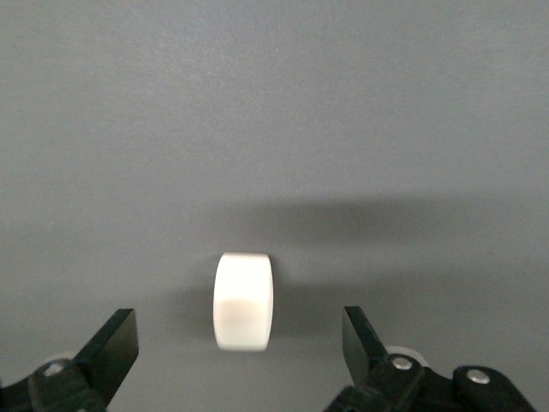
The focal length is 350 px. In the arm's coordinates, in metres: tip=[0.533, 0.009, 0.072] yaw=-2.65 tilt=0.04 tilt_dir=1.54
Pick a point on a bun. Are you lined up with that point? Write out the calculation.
Bun: at (242, 289)
Spot straight below the gripper: (248, 287)
Offset right in the image ~ -0.003 m
Offset up in the image ~ -0.002 m
Image right, in the arm's axes = (cos(yaw), sin(yaw)) = (cos(-2.65), sin(-2.65)) = (-0.882, -0.472)
Image up, in the arm's axes = (-sin(yaw), cos(yaw)) = (0.472, -0.882)
Move = offset right * image right + offset up * image up = -0.003 * (-0.882, -0.472) + (-0.002) * (0.472, -0.882) = (0.002, 0.003) m
Goal = tip + move = (0.533, 0.009) + (0.002, 0.003) = (0.535, 0.012) m
Distance to move = sqrt(0.002**2 + 0.003**2) = 0.004 m
Lined up (within 0.02 m)? 0.004 < 0.02, so yes
